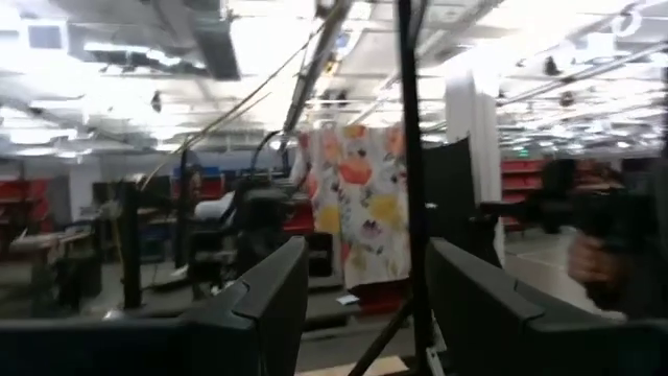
What's the depth of point (x=245, y=54) in this frame? (in feet) Reply in plain English. Answer: Close to 12.9 feet.
Estimate the camera's range to point (x=235, y=297). (in feet) Reply in plain English. Answer: Roughly 0.2 feet.
Please determine how far apart point (x=91, y=163) and point (x=303, y=356) are. (in feet) Reply in plain English. Answer: 13.8 feet or so.
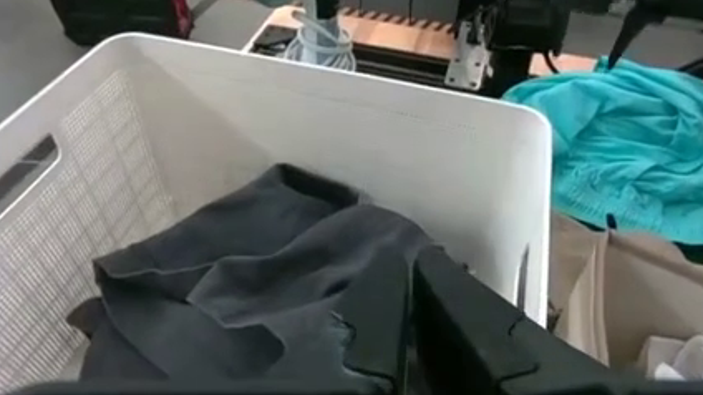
What's the depth of point (x=670, y=43) in this frame? (in feet) Reply in plain English. Answer: Close to 8.3 feet.
Estimate the camera's range to point (x=670, y=286). (in feet) Reply in plain English. Answer: Roughly 1.0 feet.
Please determine how far apart point (x=317, y=70) and point (x=455, y=196) are. (in feet) Reply in plain English. Answer: 0.5 feet or so.
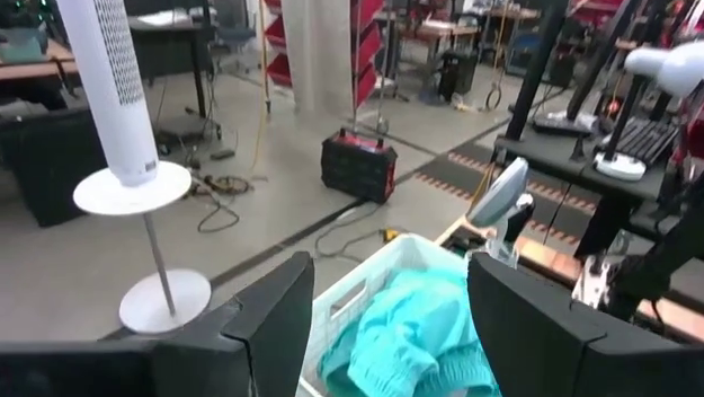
What's the depth of point (x=445, y=33) in this frame? (in feet) Reply in plain English. Answer: Close to 15.8 feet.
Estimate the camera's range to point (x=176, y=99). (in feet) Reply in plain English. Answer: Roughly 12.9 feet.
Please determine how far apart point (x=41, y=298) and point (x=685, y=56) are. (in feet) Reply in plain English. Answer: 8.4 feet or so.
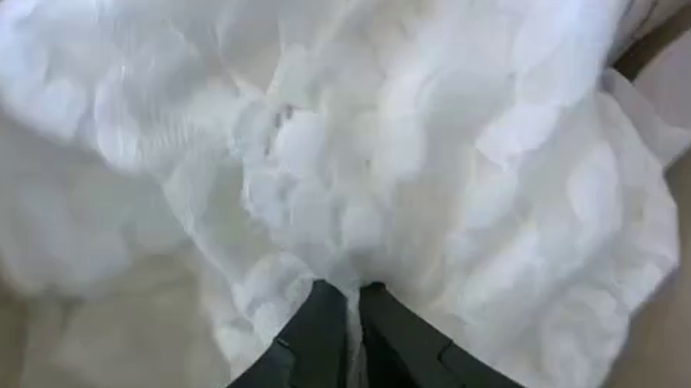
What's the depth of point (x=331, y=365) in this frame? (in feet) Reply in plain English. Answer: Close to 0.2 feet.
Estimate the camera's range to point (x=374, y=306). (in feet) Reply in plain English. Answer: Roughly 0.3 feet.
Please determine how far apart point (x=374, y=306) and point (x=158, y=113) are. (in feet) Reply in plain English. Answer: 0.2 feet or so.
